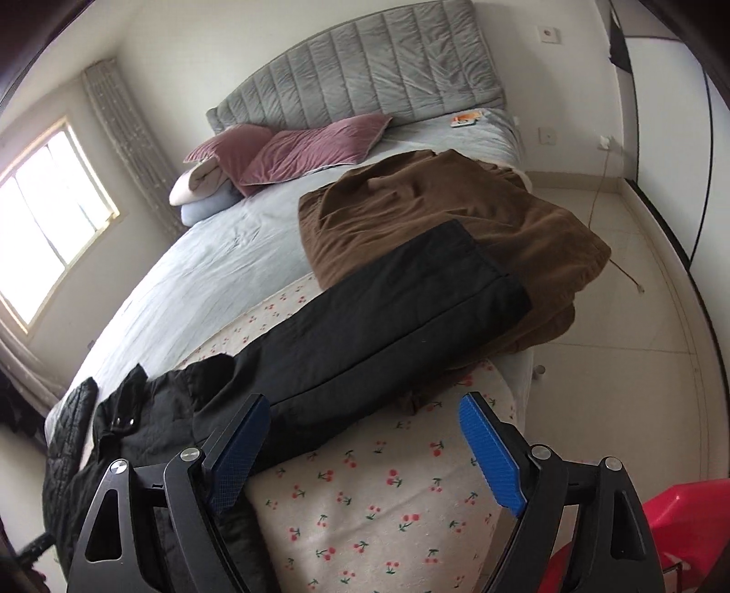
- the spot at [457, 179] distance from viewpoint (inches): 14.7
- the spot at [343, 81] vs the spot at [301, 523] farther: spot at [343, 81]
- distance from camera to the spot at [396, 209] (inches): 17.8
